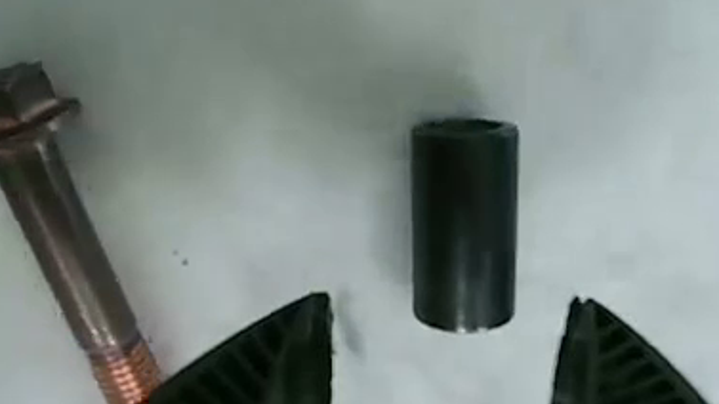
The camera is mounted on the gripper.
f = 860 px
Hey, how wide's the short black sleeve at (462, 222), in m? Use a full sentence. The width across the short black sleeve at (462, 222) works out to 0.017 m.
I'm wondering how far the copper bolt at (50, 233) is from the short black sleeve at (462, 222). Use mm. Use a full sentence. The distance separating the short black sleeve at (462, 222) and the copper bolt at (50, 233) is roughly 62 mm.
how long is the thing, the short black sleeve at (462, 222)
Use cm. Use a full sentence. The overall length of the short black sleeve at (462, 222) works out to 3.5 cm.
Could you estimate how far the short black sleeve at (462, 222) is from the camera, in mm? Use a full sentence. In camera coordinates, the short black sleeve at (462, 222) has a depth of 135 mm.
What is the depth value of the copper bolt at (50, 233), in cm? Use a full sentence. Along the camera's viewing axis, the copper bolt at (50, 233) is 12.7 cm out.
